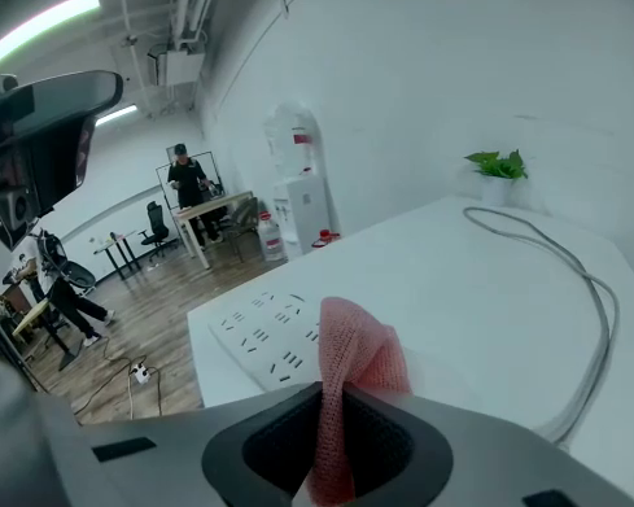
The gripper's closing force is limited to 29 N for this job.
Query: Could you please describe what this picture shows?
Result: A gripper holds a pink cloth over a white table in a workroom, with people, desks and a water dispenser in the background.
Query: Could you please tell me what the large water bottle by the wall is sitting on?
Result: The white water dispenser
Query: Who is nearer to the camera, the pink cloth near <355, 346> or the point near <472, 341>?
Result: the pink cloth
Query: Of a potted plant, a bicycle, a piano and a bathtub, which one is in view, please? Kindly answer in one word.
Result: Plant
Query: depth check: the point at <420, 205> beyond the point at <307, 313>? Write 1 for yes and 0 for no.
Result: 1
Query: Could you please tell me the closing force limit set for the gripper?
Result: 29 N
